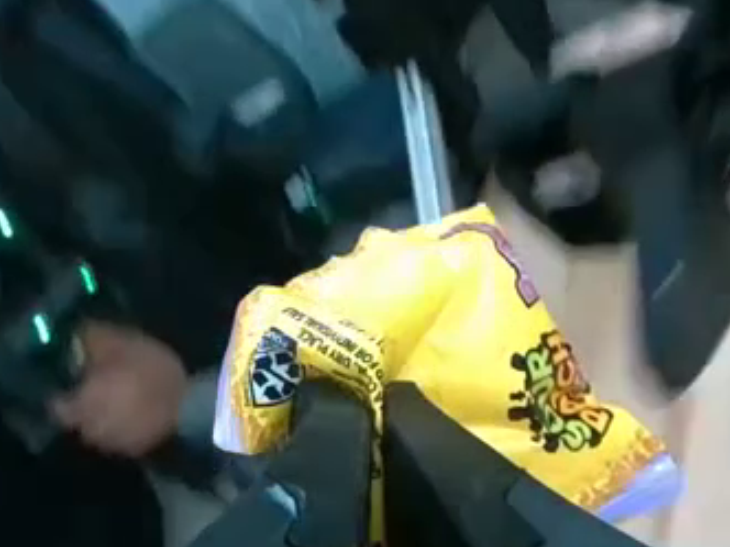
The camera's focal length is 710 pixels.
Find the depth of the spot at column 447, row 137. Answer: 21.7 in
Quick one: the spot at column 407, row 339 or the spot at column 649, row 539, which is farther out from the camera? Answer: The spot at column 649, row 539
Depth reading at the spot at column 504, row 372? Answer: 4.2 in
